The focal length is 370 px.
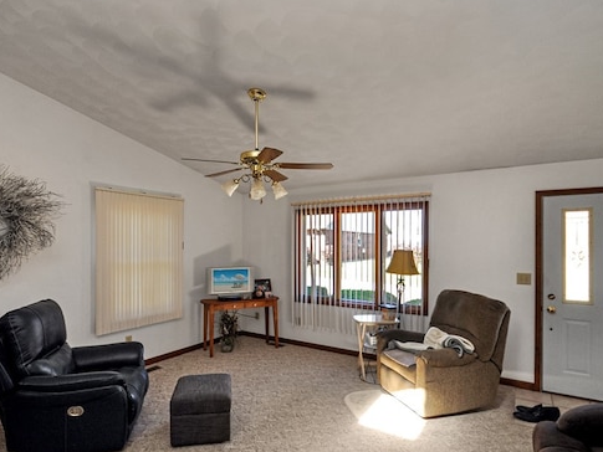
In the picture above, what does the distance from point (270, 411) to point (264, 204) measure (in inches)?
130

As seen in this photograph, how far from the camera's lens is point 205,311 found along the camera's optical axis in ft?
16.8

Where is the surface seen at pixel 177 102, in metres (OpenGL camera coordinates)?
(-1.15, 1.14, -3.38)

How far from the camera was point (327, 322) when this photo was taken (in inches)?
204

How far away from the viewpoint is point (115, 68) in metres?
2.98

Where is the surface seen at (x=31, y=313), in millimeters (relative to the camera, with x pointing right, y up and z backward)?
(-2050, -666, -2659)

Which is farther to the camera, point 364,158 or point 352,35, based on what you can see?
point 364,158

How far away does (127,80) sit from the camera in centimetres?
312

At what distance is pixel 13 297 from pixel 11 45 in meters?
2.18

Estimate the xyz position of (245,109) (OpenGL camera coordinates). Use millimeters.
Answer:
(-518, 1059, -3388)

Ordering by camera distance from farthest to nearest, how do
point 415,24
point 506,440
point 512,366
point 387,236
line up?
1. point 387,236
2. point 512,366
3. point 506,440
4. point 415,24

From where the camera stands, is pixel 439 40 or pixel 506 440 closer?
pixel 439 40

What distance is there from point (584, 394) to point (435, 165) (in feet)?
8.82

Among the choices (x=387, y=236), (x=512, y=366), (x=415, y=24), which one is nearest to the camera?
(x=415, y=24)

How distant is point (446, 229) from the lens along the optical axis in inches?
173

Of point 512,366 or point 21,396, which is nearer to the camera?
point 21,396

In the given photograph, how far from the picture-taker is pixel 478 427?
305cm

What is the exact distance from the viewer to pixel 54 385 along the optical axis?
2401 mm

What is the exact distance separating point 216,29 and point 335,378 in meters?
3.58

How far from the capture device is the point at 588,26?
7.09 feet

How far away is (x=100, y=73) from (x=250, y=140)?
152cm

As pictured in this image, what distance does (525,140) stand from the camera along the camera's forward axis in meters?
3.52

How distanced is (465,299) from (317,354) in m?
2.18
